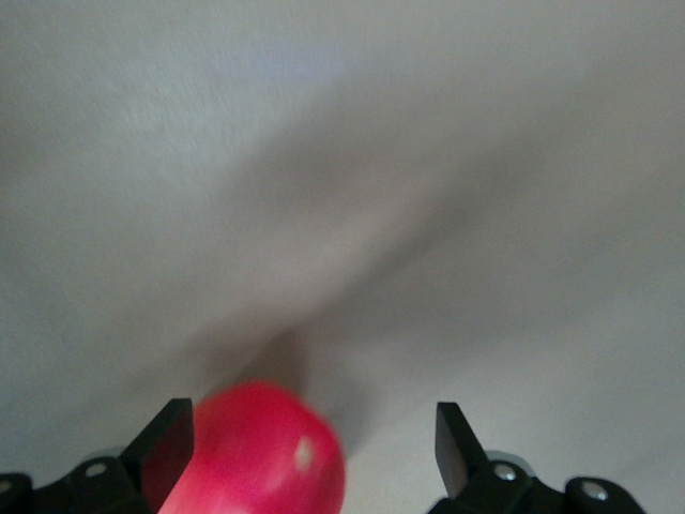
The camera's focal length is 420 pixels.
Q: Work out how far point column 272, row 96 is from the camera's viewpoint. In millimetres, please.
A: 173 millimetres.
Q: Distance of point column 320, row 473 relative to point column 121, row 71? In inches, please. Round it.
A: 7 inches.
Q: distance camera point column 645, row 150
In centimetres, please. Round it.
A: 20 centimetres.
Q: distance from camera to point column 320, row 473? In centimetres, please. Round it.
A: 17 centimetres.
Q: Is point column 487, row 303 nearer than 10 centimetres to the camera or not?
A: No.
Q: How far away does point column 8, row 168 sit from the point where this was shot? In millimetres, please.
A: 168 millimetres.
